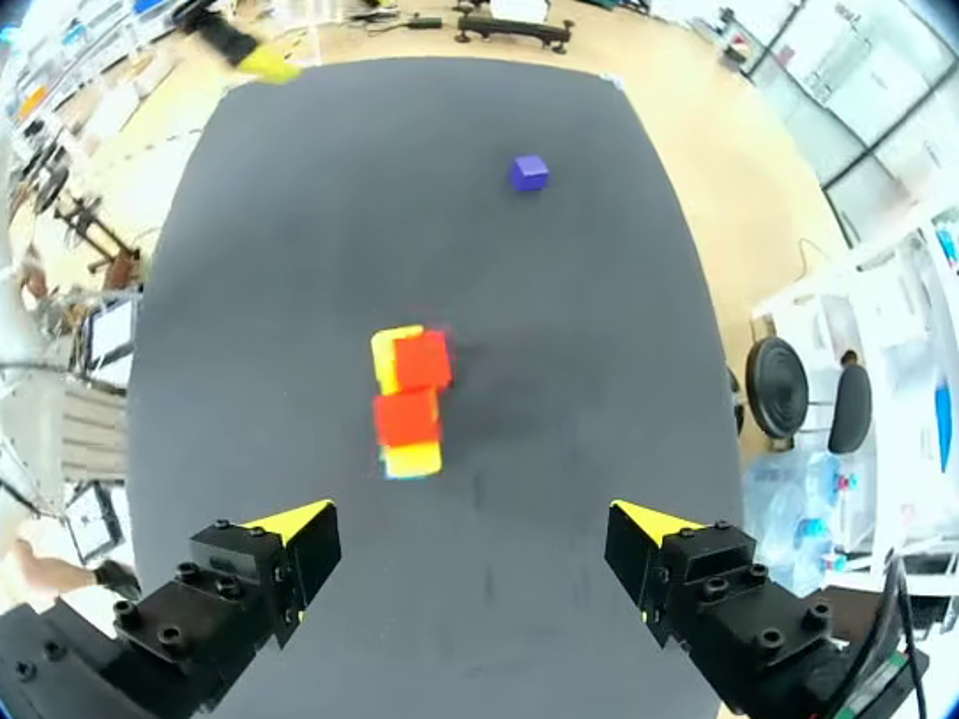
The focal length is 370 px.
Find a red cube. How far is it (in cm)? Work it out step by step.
Pixel: (422, 354)
Edge pixels: (420, 335), (425, 388)
Apparent size = sqrt((425 - 420)**2 + (388 - 335)**2) = 53 px
True size ~ 3.0 cm
Depth = focal length * true size / apparent size = 370 * 3.0 / 53 = 20.9 cm
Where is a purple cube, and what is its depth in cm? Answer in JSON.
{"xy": [528, 172], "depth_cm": 35.3}
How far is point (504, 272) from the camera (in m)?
0.353
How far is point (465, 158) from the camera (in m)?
0.381
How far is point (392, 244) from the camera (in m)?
0.344
